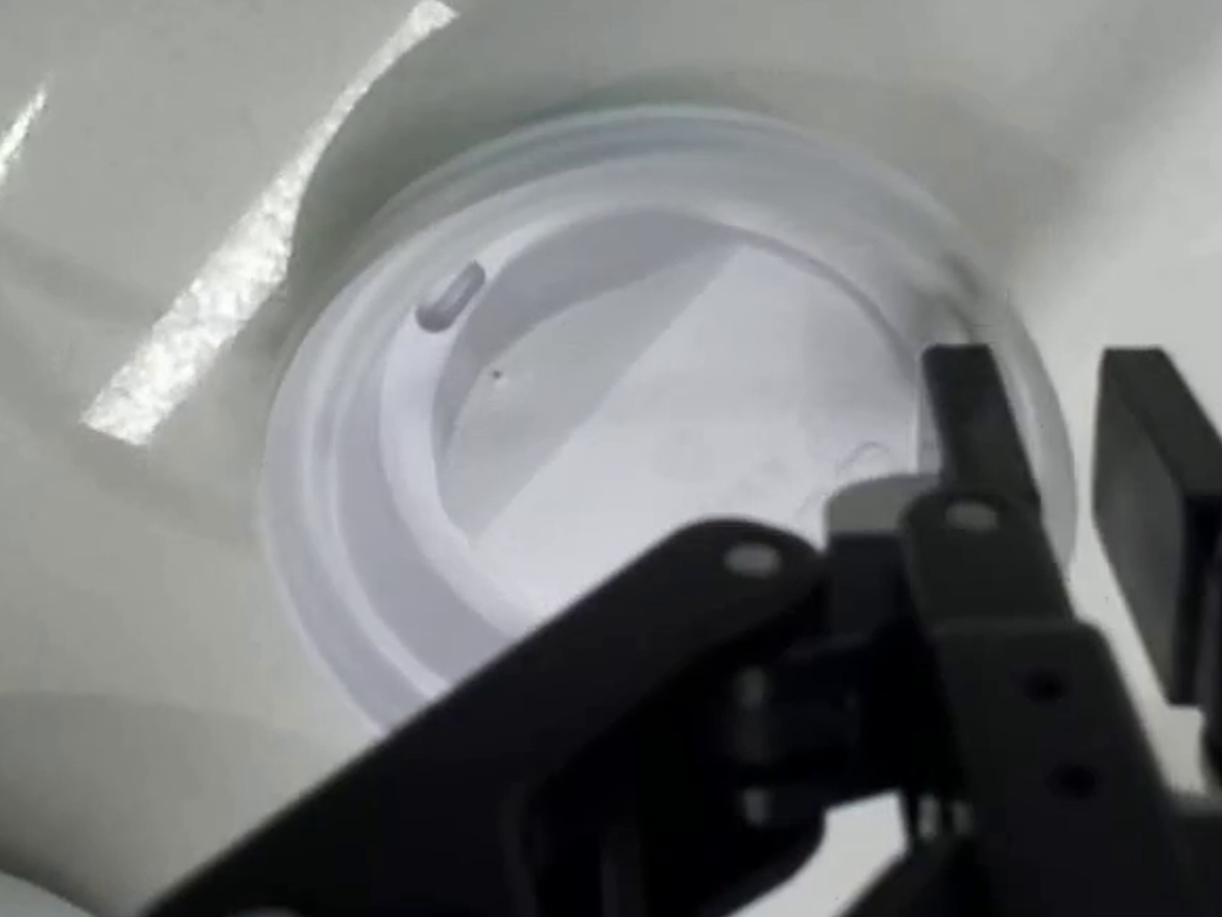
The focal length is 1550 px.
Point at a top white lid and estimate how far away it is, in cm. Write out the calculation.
Pixel: (414, 414)
Edge pixels: (265, 484), (963, 273)
Size in the image = √((963 − 265)² + (484 − 273)²) = 729 px
Physical size ≈ 9.3 cm
Distance from the camera = focal length × physical size / size in the image = 1550 × 9.3 / 729 = 19.8 cm
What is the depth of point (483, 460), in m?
0.209
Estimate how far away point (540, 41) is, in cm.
18.5
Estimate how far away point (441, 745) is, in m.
0.099
